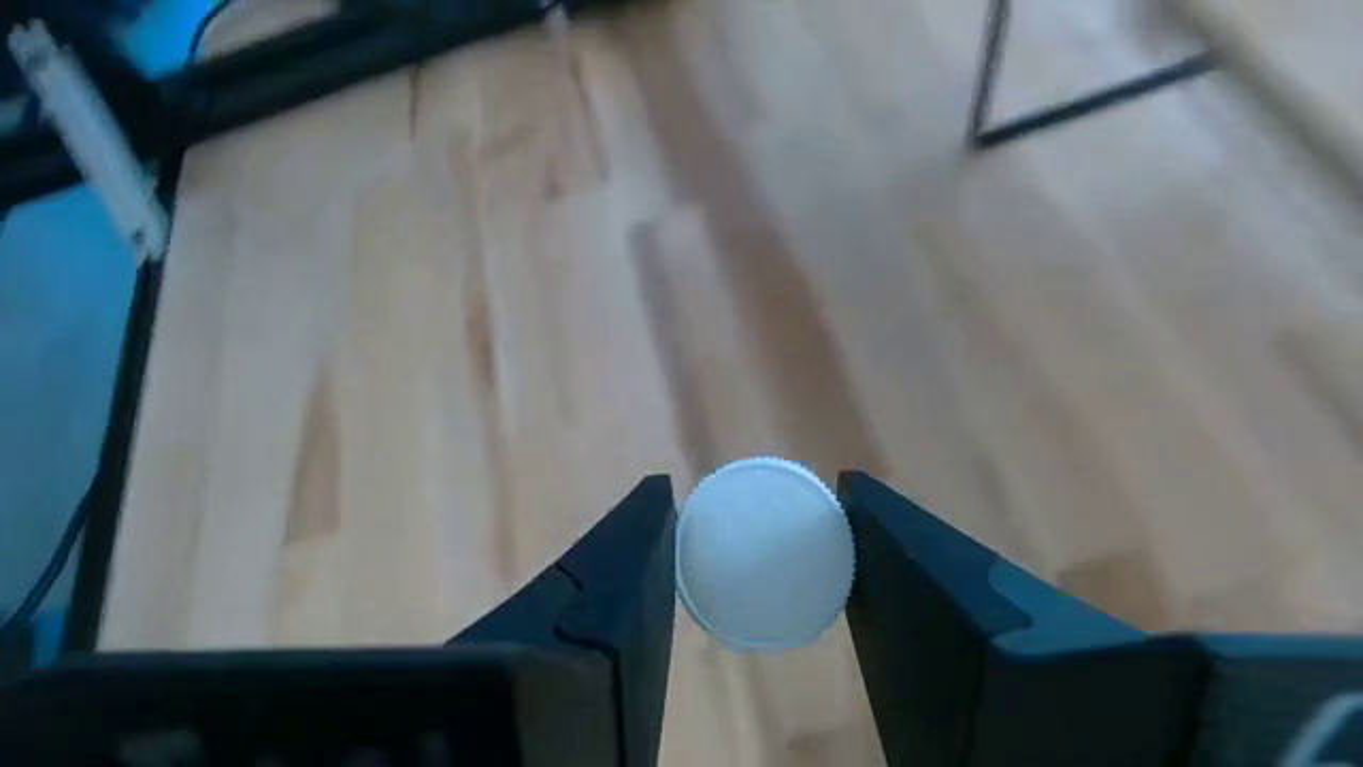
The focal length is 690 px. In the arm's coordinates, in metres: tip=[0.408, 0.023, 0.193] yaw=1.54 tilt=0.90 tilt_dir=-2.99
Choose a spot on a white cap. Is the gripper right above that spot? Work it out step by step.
White cap: at (763, 533)
Spot straight below the gripper: (762, 502)
Offset right in the image ≈ 0.001 m
Offset up in the image ≈ -0.008 m
Image right, in the arm's axes = (cos(yaw), sin(yaw)) = (cos(1.54), sin(1.54)) = (0.031, 1.000)
Image up, in the arm's axes = (-sin(yaw), cos(yaw)) = (-1.000, 0.031)
Move = offset right × image right + offset up × image up = 0.001 × (0.031, 1.000) + (-0.008) × (-1.000, 0.031) = (0.008, 0.001) m
Goal = tip + move = (0.408, 0.023) + (0.008, 0.001) = (0.416, 0.024) m
Length of the move = √(0.008² + 0.001²) = 0.008 m
Lined up (within 0.02 m)? 0.008 < 0.02, so yes
